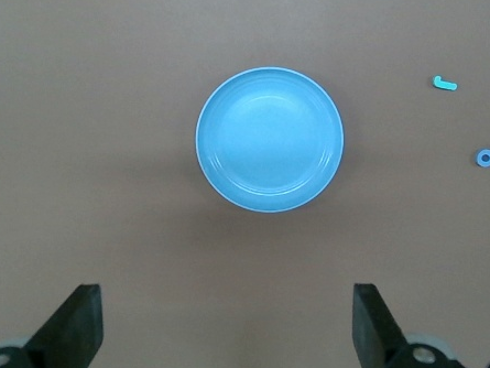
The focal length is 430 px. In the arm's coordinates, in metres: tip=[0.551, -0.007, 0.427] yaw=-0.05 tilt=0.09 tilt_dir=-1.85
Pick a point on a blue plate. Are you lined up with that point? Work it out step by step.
Blue plate: pixel (270, 127)
Going straight down, the gripper lands at: (254, 120)
Offset right in the picture ≈ 0.020 m
Offset up in the picture ≈ -0.009 m
Picture right, in the arm's axes = (cos(yaw), sin(yaw)) = (cos(-0.05), sin(-0.05)) = (0.999, -0.050)
Picture up, in the arm's axes = (-sin(yaw), cos(yaw)) = (0.050, 0.999)
Move = offset right × picture right + offset up × picture up = 0.020 × (0.999, -0.050) + (-0.009) × (0.050, 0.999) = (0.020, -0.010) m
Goal = tip + move = (0.551, -0.007) + (0.020, -0.010) = (0.571, -0.017) m
Length of the move = √(0.020² + (-0.010)²) = 0.022 m
Lined up (within 0.02 m)? 0.022 ≥ 0.02, so no
